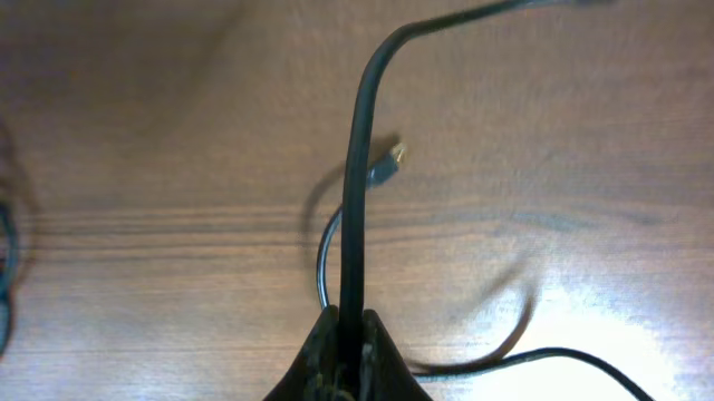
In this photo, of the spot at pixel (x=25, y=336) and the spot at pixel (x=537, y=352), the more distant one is the spot at pixel (x=25, y=336).
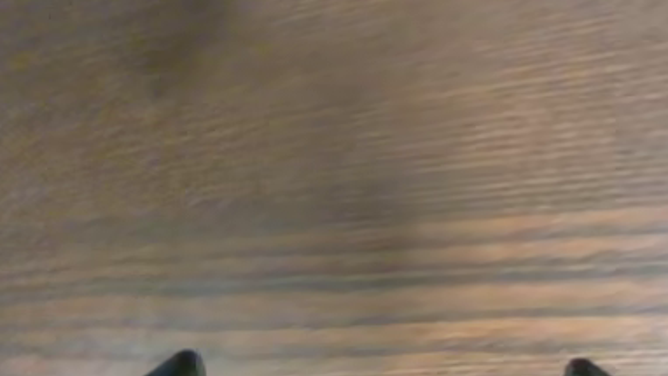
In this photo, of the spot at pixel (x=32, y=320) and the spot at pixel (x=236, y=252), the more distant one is the spot at pixel (x=32, y=320).
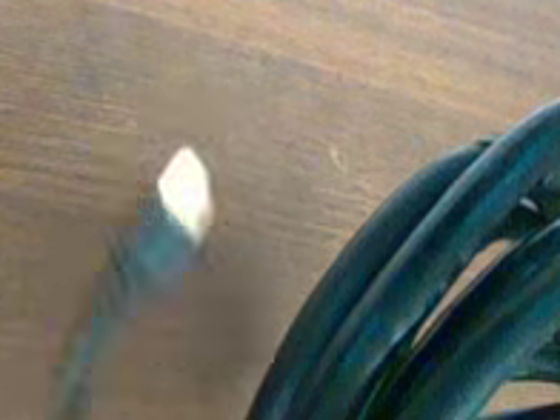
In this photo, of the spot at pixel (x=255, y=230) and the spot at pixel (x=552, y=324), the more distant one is the spot at pixel (x=255, y=230).
